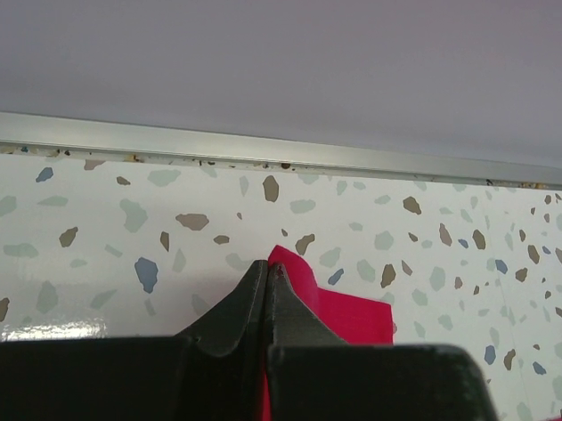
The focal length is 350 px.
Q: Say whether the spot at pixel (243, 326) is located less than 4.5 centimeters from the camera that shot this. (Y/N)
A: N
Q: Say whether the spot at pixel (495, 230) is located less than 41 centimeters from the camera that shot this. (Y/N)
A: Y
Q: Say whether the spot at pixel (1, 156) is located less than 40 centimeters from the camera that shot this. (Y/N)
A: Y
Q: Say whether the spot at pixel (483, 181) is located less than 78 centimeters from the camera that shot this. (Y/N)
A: Y
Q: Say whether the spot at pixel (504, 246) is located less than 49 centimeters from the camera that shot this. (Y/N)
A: Y
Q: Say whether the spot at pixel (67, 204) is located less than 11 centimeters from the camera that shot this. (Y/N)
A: N
